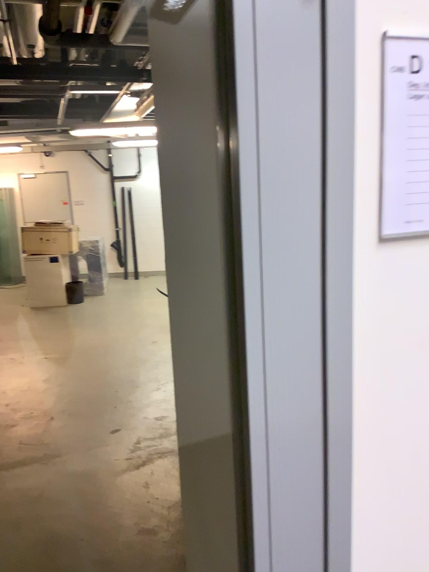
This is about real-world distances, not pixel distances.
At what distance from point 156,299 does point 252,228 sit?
2.29 m

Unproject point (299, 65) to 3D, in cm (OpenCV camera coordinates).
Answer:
(8, -21, 47)

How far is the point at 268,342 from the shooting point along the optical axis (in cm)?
51

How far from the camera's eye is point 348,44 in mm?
486

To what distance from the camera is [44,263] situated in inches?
35.5

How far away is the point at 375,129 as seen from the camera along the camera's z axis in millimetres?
525

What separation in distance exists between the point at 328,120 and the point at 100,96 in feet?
7.33

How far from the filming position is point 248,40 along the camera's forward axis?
1.48 ft

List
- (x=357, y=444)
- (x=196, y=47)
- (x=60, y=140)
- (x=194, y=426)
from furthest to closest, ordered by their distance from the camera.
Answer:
(x=60, y=140), (x=194, y=426), (x=196, y=47), (x=357, y=444)

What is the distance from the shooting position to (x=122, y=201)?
2586 millimetres

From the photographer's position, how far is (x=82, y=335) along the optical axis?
102 inches

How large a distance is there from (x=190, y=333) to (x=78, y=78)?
1818mm

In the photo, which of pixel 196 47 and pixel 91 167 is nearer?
pixel 196 47

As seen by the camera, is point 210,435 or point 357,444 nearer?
point 357,444

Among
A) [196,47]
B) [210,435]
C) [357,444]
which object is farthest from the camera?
[210,435]

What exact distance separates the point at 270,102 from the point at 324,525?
49 centimetres

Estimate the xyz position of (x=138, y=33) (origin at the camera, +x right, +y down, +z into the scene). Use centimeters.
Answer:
(-40, -132, 255)

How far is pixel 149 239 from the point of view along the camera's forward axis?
2691 mm

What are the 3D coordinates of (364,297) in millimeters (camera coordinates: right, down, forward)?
(175, 20, 554)

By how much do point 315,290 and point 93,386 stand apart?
7.84ft

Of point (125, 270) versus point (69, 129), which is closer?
point (69, 129)

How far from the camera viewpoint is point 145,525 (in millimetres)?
2699

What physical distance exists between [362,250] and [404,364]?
6.4 inches
